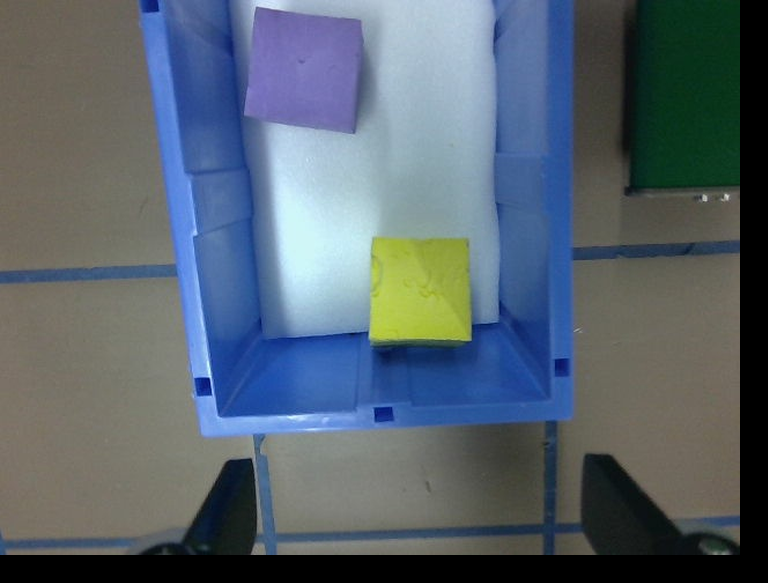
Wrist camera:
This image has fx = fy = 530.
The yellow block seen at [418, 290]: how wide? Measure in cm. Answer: 5.8 centimetres
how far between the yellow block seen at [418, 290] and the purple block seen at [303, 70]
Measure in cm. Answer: 14.1 centimetres
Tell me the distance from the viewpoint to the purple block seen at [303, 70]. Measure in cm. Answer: 29.7 centimetres
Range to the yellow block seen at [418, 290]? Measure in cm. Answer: 31.5 centimetres
